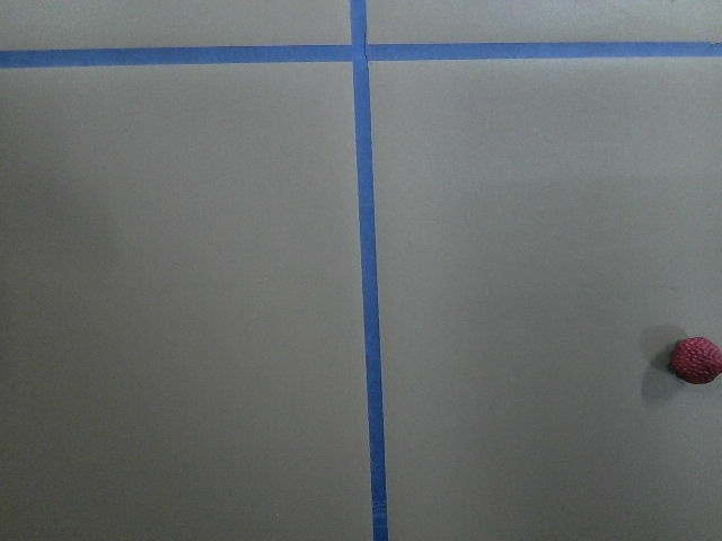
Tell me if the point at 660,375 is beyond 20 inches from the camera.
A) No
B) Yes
A)
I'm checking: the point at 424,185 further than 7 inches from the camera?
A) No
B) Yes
B)
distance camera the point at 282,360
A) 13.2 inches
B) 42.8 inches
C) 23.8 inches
A)
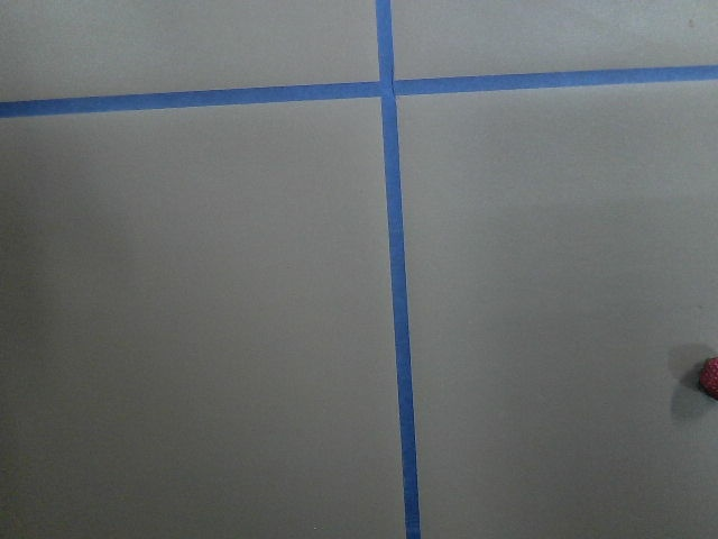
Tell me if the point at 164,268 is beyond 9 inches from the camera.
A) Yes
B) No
A)
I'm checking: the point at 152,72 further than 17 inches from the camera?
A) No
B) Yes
A)
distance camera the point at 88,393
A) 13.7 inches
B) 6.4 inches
A)
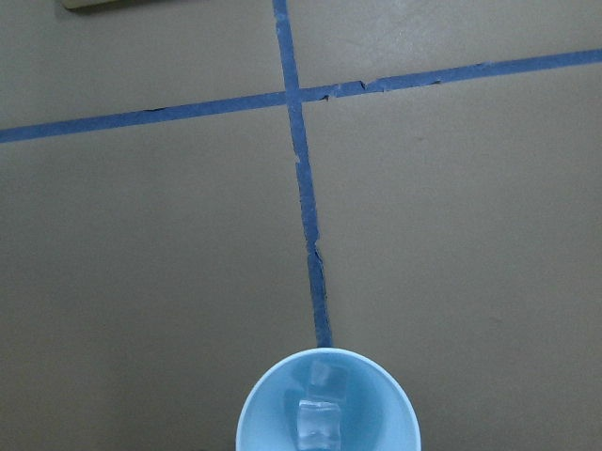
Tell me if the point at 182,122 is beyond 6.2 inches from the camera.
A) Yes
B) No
A)
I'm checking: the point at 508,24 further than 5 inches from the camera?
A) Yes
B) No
A)
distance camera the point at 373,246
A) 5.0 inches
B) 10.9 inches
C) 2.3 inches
B)
